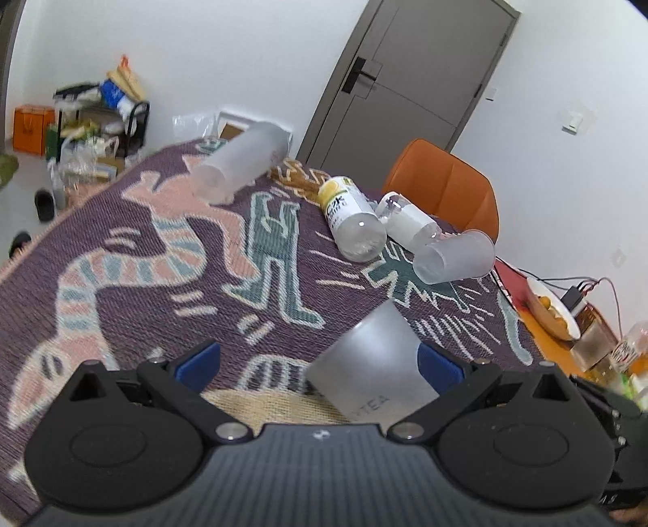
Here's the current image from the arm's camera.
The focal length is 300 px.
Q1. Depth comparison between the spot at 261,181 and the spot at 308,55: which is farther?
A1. the spot at 308,55

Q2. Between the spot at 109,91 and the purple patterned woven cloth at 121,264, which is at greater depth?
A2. the spot at 109,91

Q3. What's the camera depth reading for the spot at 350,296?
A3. 32.0 centimeters

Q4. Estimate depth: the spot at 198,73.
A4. 135.4 centimeters

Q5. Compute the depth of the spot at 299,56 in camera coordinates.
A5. 135.5 centimeters

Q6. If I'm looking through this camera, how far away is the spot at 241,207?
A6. 36.4 centimeters

